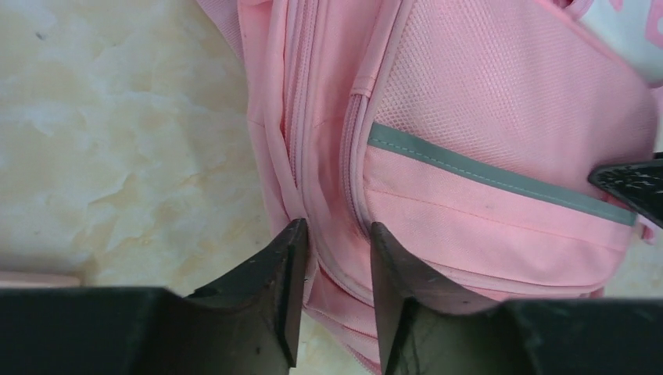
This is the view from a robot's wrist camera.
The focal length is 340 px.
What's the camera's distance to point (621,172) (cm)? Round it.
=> 21 cm.
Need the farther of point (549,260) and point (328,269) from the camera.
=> Point (549,260).
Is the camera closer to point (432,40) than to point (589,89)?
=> Yes.
